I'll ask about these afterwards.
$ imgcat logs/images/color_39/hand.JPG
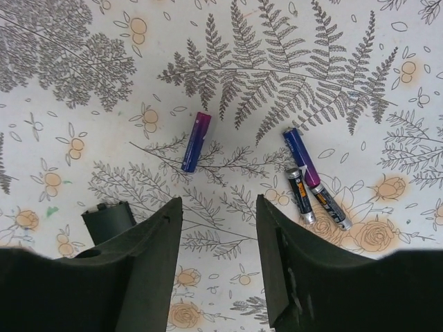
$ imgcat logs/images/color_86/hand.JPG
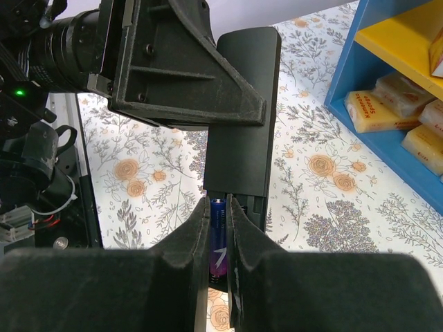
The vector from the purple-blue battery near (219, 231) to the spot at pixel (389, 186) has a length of 13.8 inches.
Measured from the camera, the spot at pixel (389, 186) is 15.3 inches away.
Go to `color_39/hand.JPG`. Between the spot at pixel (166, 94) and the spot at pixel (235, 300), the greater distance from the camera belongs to the spot at pixel (235, 300).
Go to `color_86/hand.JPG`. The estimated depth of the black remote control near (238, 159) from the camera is 5.9 inches.
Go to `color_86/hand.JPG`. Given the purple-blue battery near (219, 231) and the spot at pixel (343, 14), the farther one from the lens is the spot at pixel (343, 14).
